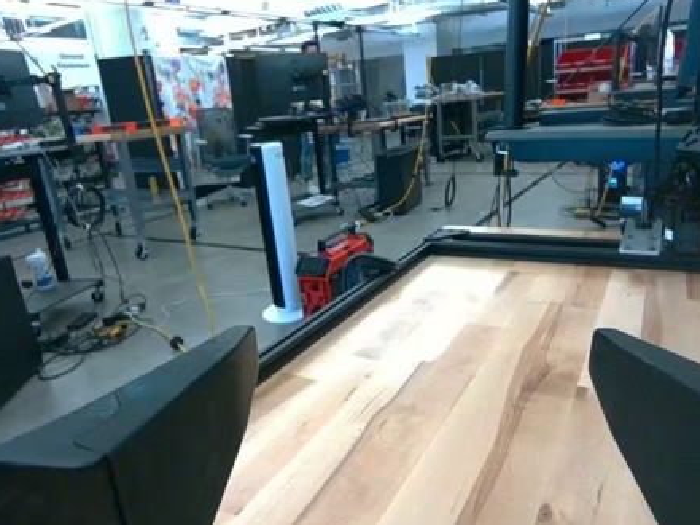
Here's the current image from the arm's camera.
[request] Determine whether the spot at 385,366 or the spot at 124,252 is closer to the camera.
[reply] the spot at 385,366
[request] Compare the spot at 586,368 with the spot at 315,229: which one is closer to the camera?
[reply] The spot at 586,368 sits closer.
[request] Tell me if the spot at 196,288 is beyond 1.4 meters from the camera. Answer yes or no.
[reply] yes
